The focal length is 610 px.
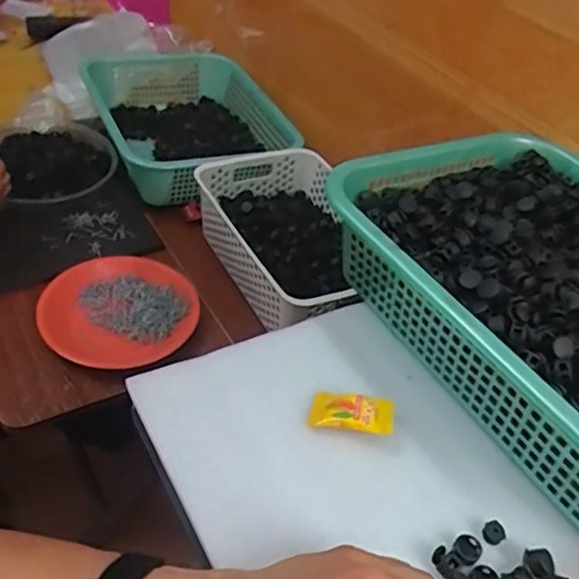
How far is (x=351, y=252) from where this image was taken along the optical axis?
54.6 centimetres

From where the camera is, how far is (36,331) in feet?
2.431

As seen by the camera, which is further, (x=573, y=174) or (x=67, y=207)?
(x=67, y=207)

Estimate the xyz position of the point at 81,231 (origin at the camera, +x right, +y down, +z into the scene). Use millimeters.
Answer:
(-308, -86, 908)

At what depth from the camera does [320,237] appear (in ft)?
2.894

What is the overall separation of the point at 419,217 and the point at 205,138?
71.9cm

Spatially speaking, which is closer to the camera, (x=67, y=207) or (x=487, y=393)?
(x=487, y=393)

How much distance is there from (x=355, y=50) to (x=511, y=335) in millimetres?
886

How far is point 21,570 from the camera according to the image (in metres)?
0.323

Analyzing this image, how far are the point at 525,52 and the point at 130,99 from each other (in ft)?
2.653

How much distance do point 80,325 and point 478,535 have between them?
550 mm

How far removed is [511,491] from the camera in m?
0.438

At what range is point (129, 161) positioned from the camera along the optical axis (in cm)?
91.7

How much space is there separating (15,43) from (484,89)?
1051mm

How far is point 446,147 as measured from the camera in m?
0.614

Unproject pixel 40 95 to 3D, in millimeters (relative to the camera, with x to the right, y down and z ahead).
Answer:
(-486, -378, 1197)

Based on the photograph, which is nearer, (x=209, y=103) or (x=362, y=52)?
(x=362, y=52)

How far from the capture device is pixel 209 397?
471 mm

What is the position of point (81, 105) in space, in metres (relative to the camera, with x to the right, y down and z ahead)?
(-0.414, -0.366, 1.223)

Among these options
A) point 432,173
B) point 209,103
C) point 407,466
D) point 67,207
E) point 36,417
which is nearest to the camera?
point 407,466

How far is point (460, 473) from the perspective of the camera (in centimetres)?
44.2

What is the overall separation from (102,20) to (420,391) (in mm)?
1312

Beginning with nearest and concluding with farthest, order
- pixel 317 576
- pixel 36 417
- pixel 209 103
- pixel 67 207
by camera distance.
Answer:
pixel 317 576, pixel 36 417, pixel 67 207, pixel 209 103
